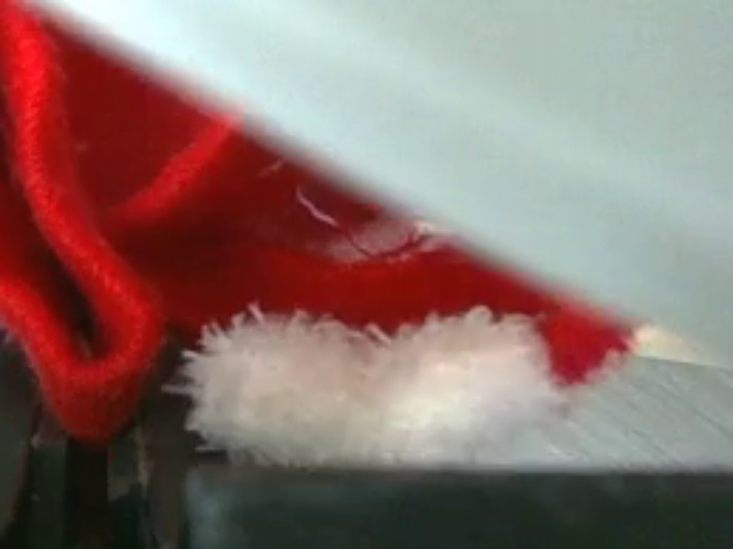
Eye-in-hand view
### Let me know the depth of the spot at (66, 307). Answer in cm.
9.4 cm.

### Let me know the depth of the spot at (176, 267). Answer in cm.
10.3 cm.

### Let me know the depth of the spot at (106, 273). Answer in cm.
9.3 cm.

### Let me know the depth of the spot at (298, 408). Answer in cm.
9.6 cm.

### Let me know the depth of the spot at (179, 380). Answer in cm.
9.7 cm.

### Let me know the depth of the spot at (145, 488). Answer in cm.
8.0 cm.

### Need depth of the spot at (346, 403) from the camera. Answer in cm.
9.8 cm.

